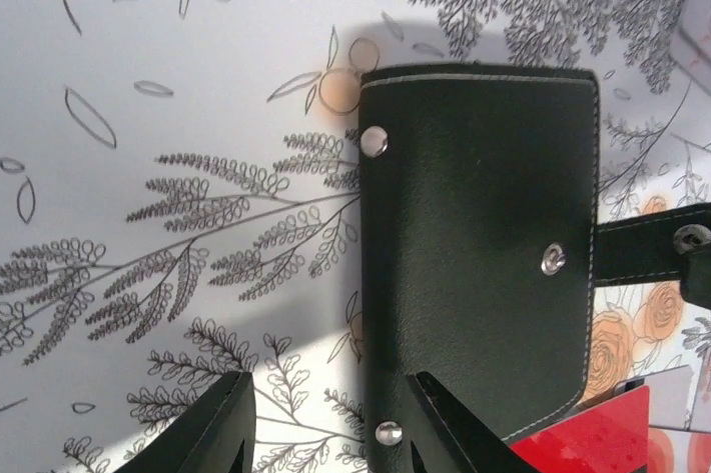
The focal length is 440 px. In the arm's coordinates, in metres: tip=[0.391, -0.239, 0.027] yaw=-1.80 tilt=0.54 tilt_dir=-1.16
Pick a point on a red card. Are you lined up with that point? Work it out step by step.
Red card: pixel (590, 447)
Going straight down, the gripper lands at: (301, 367)
Error right in the image ≈ 0.117 m
Error up in the image ≈ -0.055 m
Image right, in the arm's axes = (cos(yaw), sin(yaw)) = (cos(-1.80), sin(-1.80)) = (-0.227, -0.974)
Image up, in the arm's axes = (-sin(yaw), cos(yaw)) = (0.974, -0.227)
Move = error right × image right + error up × image up = 0.117 × (-0.227, -0.974) + (-0.055) × (0.974, -0.227) = (-0.080, -0.101) m
Goal = tip + move = (0.391, -0.239) + (-0.080, -0.101) = (0.311, -0.340) m
Length of the move = √((-0.080)² + (-0.101)²) = 0.129 m
Lined up (within 0.02 m)? 0.129 ≥ 0.02, so no
